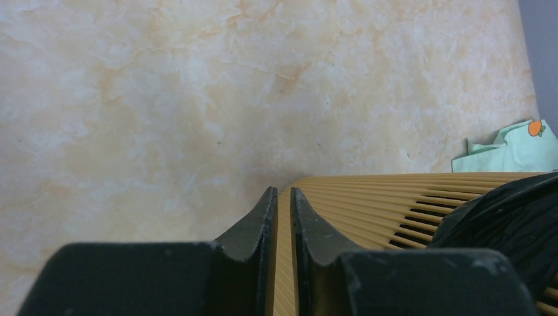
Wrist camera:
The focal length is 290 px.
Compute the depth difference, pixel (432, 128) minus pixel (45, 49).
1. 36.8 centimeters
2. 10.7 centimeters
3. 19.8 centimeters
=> 3.
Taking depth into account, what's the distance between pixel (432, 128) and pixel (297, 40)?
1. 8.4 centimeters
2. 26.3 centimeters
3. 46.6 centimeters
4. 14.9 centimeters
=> 2.
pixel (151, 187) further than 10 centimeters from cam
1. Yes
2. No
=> 1.
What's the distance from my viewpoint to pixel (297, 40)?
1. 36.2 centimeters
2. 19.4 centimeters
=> 1.
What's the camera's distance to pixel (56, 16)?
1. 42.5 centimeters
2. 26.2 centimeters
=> 2.
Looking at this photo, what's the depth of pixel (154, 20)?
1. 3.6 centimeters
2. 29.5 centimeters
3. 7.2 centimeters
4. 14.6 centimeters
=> 2.
